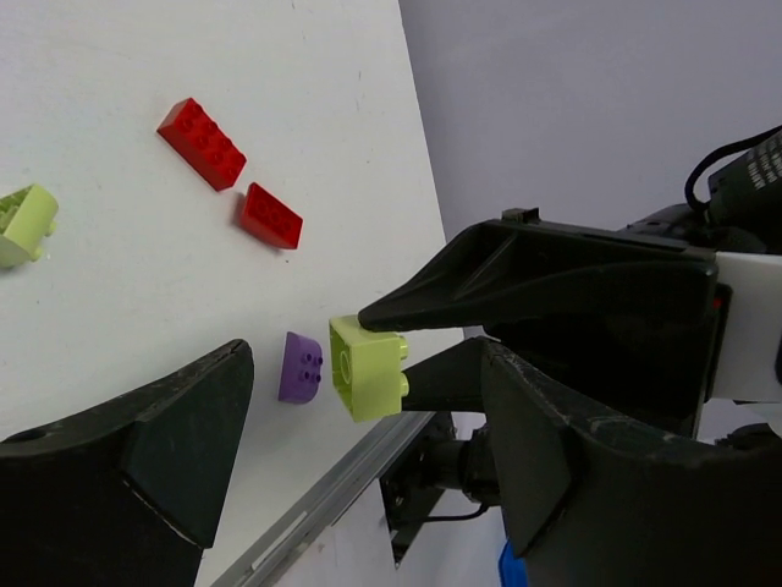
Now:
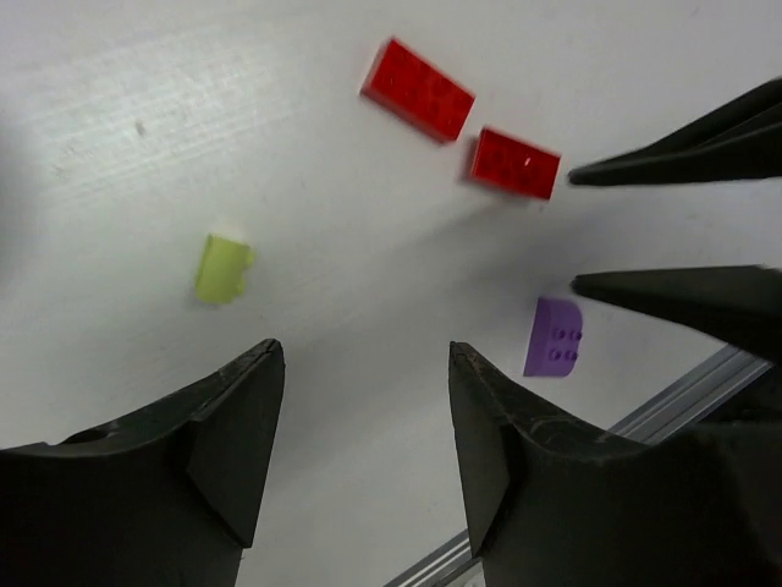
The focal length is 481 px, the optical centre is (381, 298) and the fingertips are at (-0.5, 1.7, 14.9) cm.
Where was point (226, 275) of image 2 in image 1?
[32, 230]
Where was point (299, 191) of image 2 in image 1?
[95, 191]
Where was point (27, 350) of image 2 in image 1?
out of view
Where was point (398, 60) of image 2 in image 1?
[195, 114]
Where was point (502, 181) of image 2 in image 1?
[265, 225]
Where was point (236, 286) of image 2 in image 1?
[35, 249]
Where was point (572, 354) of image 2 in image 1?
[316, 376]
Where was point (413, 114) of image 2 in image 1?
[202, 158]
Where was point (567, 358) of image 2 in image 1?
[313, 380]
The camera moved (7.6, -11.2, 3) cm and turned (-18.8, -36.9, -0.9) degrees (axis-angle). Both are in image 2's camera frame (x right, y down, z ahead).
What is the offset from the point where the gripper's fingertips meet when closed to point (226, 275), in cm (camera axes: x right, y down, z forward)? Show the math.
Match in image 1: (32, 230)
Lens distortion: small
Without the rotation = (32, 230) rotated by (18.8, 36.9, 0.9) degrees = (380, 80)
Shift in y = 80 − 275 = -195 px
Pixels from centre = 80 − 298 = -218 px
Depth = (focal length × move down − pixels from centre × move ahead) / shift = (481 × (-11.2) − (-218) × 3) / (-195) = (-5387.2 − (-654)) / (-195) = -4733.2 / (-195) = 24.3 cm
Right of the camera = (x − centre x) × depth / focal length = (226 − 381) × 24.3 / 481 = -7.8 cm
Down from the camera = (y − centre y) × depth / focal length = (275 − 298) × 24.3 / 481 = -1.2 cm
From the fingertips = (right, down, depth) − fingertips = (-7.8, -1.2, 24.3) − (-0.5, 1.7, 14.9) = (-7.3, -2.9, 9.4) cm
Is that point where the fingertips would close? no
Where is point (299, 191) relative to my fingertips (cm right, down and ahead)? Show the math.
Match in image 1: (95, 191)
Lens distortion: small
Without the rotation = (95, 191) rotated by (18.8, 36.9, 0.9) degrees = (426, 30)
Shift in y = 30 − 191 = -161 px
Pixels from centre = 30 − 298 = -268 px
Depth = (focal length × move down − pixels from centre × move ahead) / shift = (481 × (-11.2) − (-268) × 3) / (-161) = (-5387.2 − (-804)) / (-161) = -4583.2 / (-161) = 28.5 cm
Right of the camera = (x − centre x) × depth / focal length = (299 − 381) × 28.5 / 481 = -4.9 cm
Down from the camera = (y − centre y) × depth / focal length = (191 − 298) × 28.5 / 481 = -6.3 cm
From the fingertips = (right, down, depth) − fingertips = (-4.9, -6.3, 28.5) − (-0.5, 1.7, 14.9) = (-4.4, -8.0, 13.6) cm
Is that point where the fingertips would close? no
